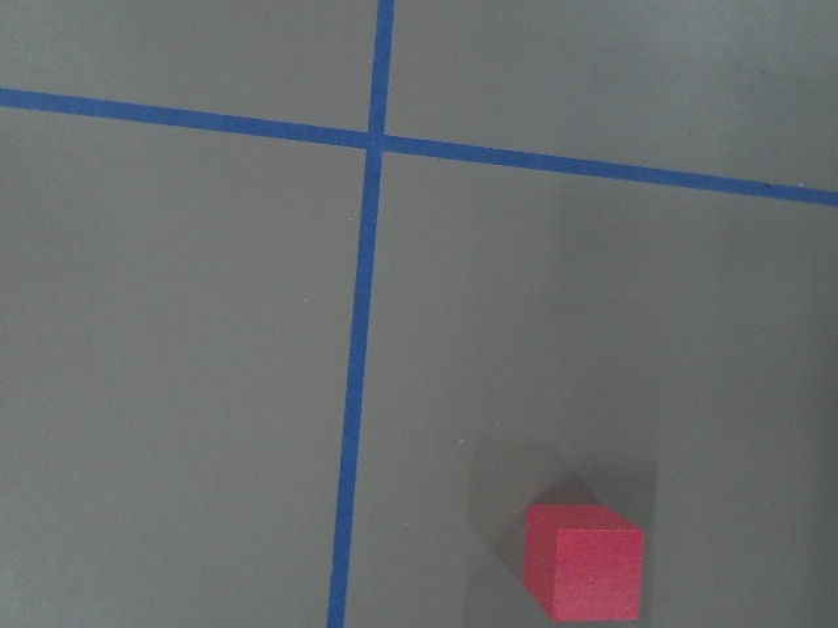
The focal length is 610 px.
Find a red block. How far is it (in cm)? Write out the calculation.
Location: (583, 563)
Edge pixels: (525, 561), (642, 564)
Apparent size = √((642 - 525)² + (564 - 561)²) = 117 px
Real size ≈ 6.6 cm
Distance = focal length × real size / apparent size = 610 × 6.6 / 117 = 34.4 cm
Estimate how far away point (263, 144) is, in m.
0.351
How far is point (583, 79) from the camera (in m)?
0.389
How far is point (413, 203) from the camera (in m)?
0.368
